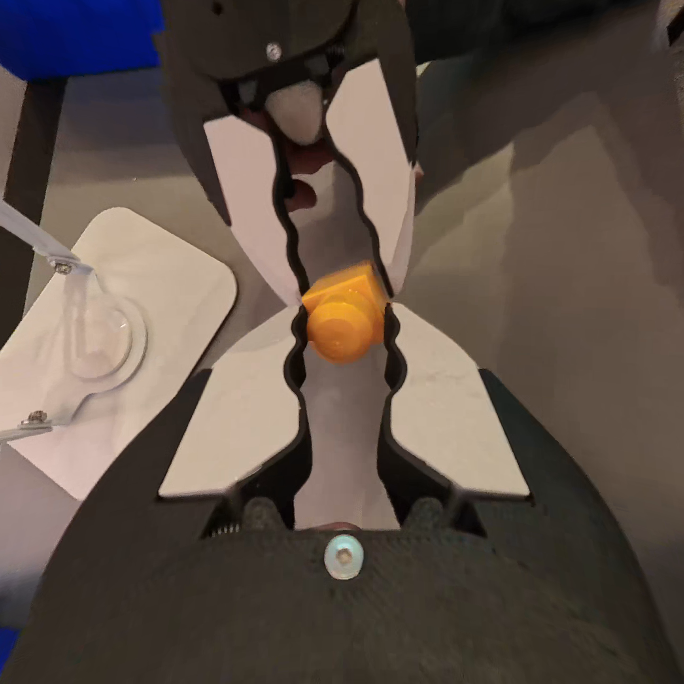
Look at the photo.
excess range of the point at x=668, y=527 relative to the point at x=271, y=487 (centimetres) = 14.7
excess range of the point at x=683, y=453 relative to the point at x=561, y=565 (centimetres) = 16.8
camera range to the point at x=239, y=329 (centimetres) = 27.3
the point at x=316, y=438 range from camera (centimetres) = 25.3
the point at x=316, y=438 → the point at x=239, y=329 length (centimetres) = 11.2
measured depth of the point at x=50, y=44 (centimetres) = 29.5
